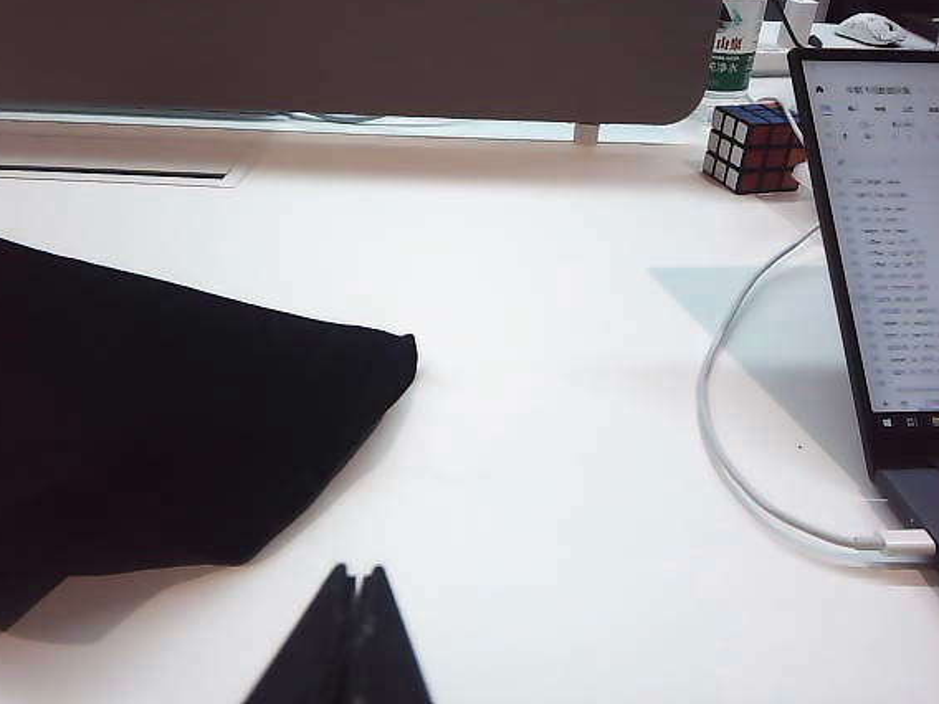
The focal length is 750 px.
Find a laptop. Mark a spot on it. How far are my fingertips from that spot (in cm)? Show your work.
Where the fingertips would meet: at (364, 597), depth ~ 9.6 cm
Laptop: at (885, 242), depth ~ 34.9 cm
Forward = object depth - fingertip depth = 34.9 - 9.6 = 25.3 cm
Right of the fingertips ~ 21.7 cm
Down from the fingertips ~ -6.6 cm
Straight-line distance = sqrt(forward**2 + right**2 + down**2) = sqrt(25.3**2 + 21.7**2 + (-6.6)**2) = 34.0 cm
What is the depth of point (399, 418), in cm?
36.1
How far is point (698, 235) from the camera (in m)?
0.561
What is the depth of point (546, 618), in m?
0.267
